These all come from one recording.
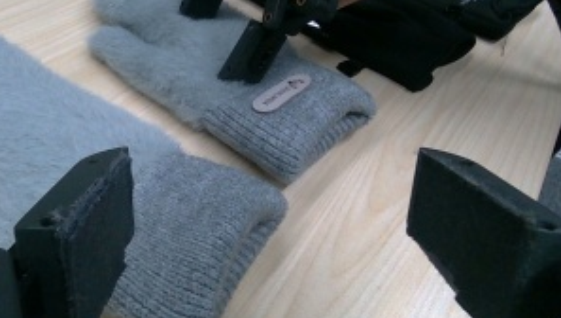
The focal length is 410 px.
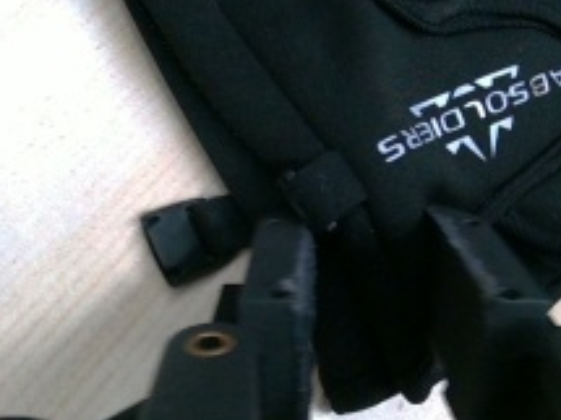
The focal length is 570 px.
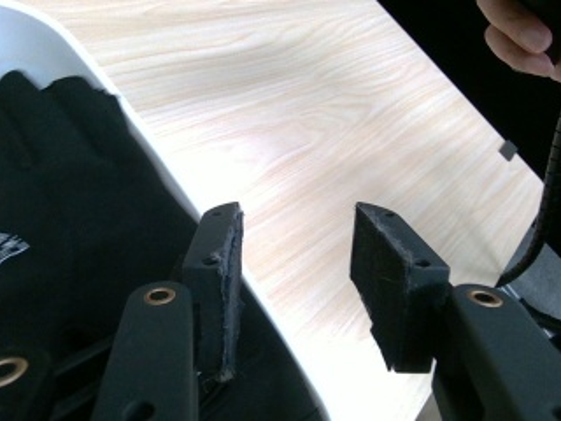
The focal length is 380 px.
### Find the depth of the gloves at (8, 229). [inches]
5.4

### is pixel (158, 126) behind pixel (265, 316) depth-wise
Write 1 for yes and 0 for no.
1

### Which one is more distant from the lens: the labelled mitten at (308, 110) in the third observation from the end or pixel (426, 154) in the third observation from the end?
labelled mitten at (308, 110) in the third observation from the end

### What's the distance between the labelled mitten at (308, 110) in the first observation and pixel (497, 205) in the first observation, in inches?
5.3

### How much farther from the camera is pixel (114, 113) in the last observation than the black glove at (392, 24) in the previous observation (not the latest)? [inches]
2.1

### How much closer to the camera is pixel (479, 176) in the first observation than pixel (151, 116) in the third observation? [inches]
8.5

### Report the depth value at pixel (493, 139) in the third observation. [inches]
21.9

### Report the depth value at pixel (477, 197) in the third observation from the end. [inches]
3.3

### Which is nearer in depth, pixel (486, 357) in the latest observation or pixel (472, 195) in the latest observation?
pixel (486, 357) in the latest observation

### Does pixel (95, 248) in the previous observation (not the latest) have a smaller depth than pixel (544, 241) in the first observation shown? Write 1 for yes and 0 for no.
0

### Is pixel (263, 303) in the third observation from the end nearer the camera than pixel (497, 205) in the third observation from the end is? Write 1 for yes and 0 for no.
0

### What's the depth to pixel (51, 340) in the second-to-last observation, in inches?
3.8

